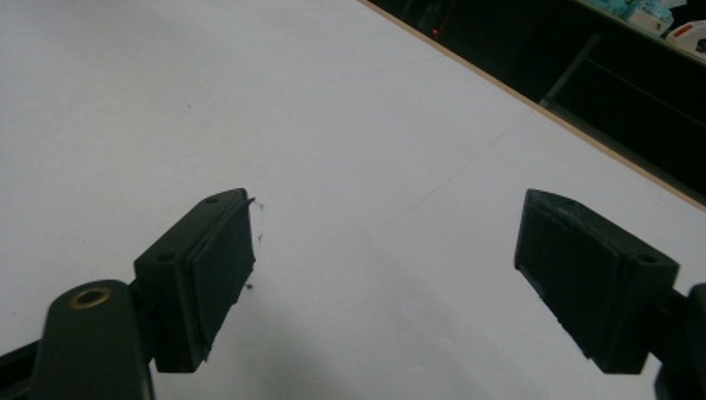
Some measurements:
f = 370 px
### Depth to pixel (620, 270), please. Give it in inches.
It's about 2.8 inches away.

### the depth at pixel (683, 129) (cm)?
Close to 131.7 centimetres.

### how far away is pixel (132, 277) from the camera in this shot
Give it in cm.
That's 12.8 centimetres.

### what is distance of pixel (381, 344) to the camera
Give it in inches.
Around 5.6 inches.

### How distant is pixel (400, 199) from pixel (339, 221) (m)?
Close to 0.046 metres.

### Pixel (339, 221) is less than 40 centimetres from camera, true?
yes

